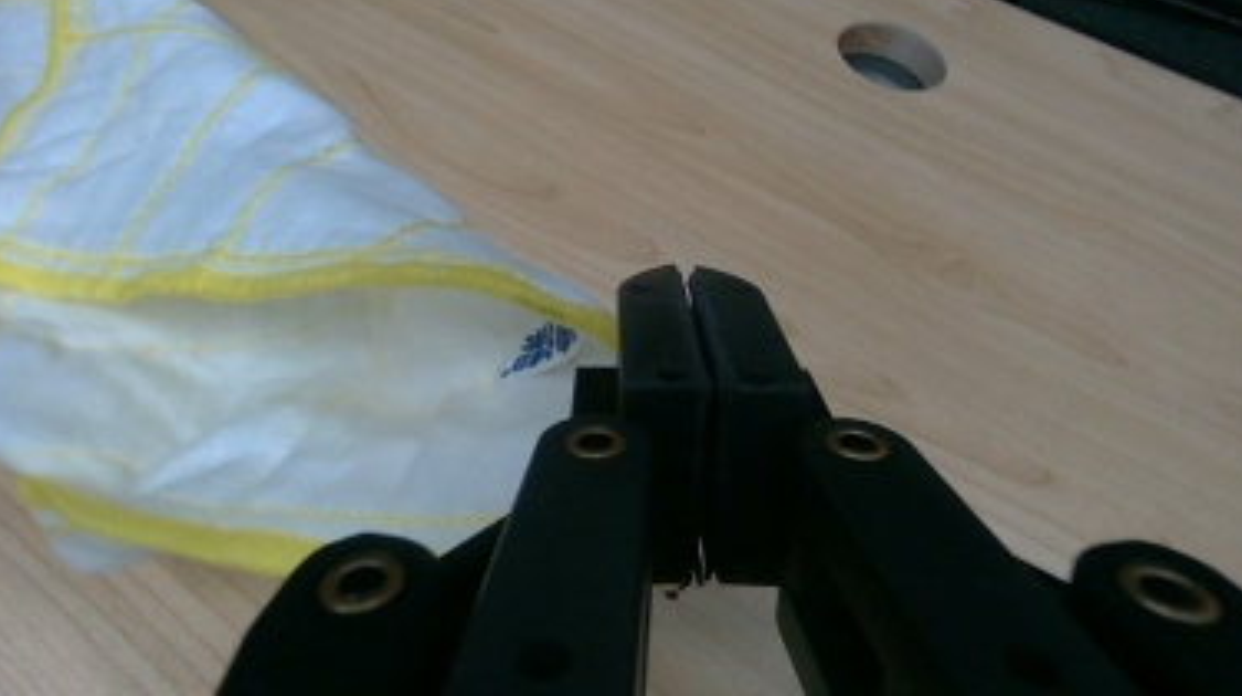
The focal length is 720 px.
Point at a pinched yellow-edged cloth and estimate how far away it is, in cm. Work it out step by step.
Position in the image: (230, 339)
Edges: (25, 491), (325, 104)
Size in pixels = √((325 - 25)² + (491 - 104)²) = 490 px
True size ≈ 13.6 cm
Distance = focal length × true size / size in pixels = 720 × 13.6 / 490 = 20.0 cm
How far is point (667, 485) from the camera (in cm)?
8.0
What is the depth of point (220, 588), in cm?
16.5
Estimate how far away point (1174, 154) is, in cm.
30.3
